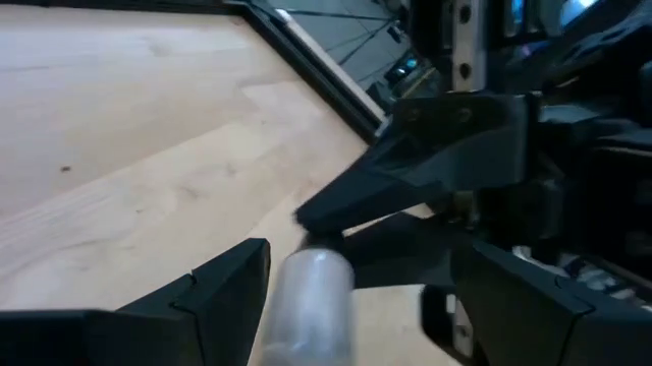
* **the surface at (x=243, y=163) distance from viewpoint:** 0.313 m
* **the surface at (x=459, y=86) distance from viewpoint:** 0.129 m
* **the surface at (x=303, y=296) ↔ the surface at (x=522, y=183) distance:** 0.098 m
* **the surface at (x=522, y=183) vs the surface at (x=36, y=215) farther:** the surface at (x=36, y=215)
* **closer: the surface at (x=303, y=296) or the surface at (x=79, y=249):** the surface at (x=303, y=296)
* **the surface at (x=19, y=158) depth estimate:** 0.191 m
